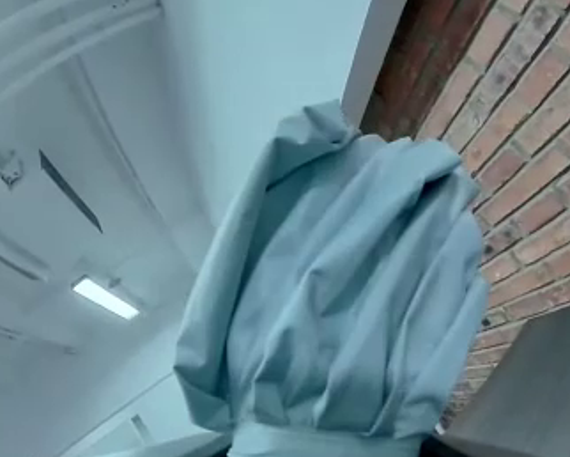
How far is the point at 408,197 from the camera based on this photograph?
0.300 ft

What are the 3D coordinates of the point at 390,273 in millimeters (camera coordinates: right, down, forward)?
(35, 14, 84)

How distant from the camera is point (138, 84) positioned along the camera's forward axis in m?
1.848

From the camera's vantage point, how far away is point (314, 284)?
8.3 centimetres

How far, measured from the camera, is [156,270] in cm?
378.4

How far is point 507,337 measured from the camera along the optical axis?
548 mm

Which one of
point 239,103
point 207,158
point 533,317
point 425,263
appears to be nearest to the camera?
point 425,263

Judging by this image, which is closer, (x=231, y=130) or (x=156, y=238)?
(x=231, y=130)

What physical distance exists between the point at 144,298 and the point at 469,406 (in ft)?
15.153

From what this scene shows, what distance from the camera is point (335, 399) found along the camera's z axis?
6.6 cm

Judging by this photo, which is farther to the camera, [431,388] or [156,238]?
[156,238]

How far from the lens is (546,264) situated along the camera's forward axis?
41.4 cm

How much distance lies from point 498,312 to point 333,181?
0.758 m

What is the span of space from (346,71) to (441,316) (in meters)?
0.606

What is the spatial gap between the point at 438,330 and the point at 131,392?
5.262m

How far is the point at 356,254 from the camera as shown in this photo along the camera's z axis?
0.087m

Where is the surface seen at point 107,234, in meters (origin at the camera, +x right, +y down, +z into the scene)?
(-1.952, -0.018, 2.765)

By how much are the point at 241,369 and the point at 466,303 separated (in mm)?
84

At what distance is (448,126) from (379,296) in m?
0.618

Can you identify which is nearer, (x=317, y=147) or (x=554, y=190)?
(x=317, y=147)

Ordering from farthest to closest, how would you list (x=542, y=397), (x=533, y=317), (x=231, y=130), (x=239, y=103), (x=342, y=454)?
(x=231, y=130)
(x=239, y=103)
(x=533, y=317)
(x=542, y=397)
(x=342, y=454)

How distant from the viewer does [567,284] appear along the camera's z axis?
0.373 meters

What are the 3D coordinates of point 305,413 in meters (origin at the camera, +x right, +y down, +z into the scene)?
(0.005, 0.057, 0.069)
